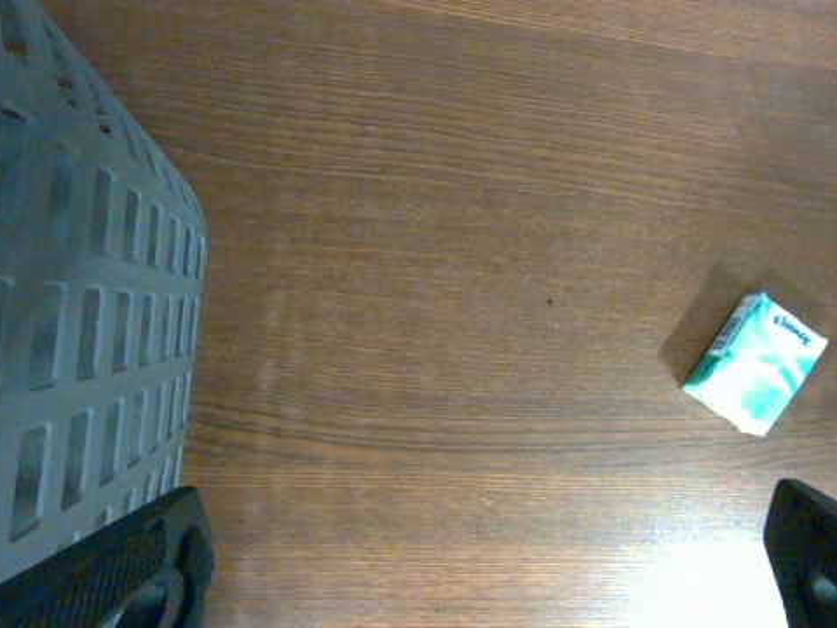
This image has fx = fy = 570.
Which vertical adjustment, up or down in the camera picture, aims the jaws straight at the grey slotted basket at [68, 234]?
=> Up.
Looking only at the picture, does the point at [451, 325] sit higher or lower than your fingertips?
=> In the picture, the point at [451, 325] appears higher than the fingertips.
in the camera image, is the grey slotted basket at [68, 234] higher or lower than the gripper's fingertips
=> In the camera image, the grey slotted basket at [68, 234] appears higher than the gripper's fingertips.
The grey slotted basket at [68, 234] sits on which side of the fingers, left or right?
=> From what I can see, left.
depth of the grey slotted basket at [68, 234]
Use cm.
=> 15 centimeters from the camera.
